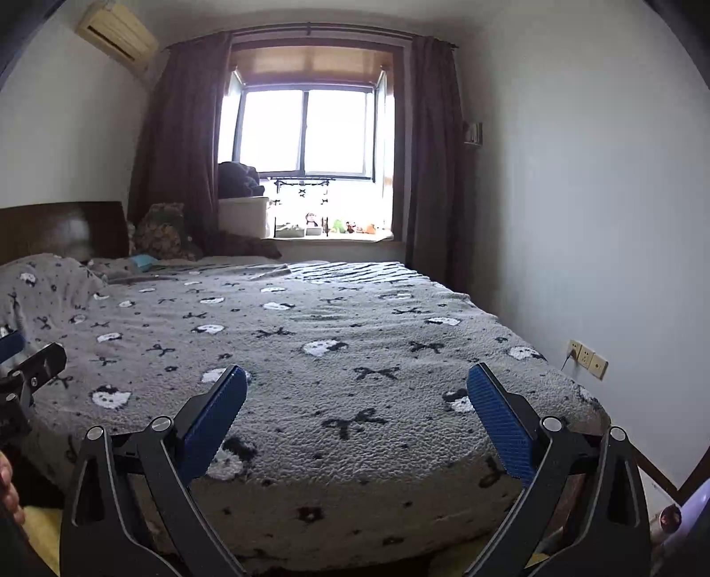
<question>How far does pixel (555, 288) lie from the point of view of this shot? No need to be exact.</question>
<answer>Roughly 112 centimetres</answer>
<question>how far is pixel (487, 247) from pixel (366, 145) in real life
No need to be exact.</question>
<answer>Roughly 159 centimetres</answer>
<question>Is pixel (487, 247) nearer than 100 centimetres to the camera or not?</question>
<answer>No</answer>
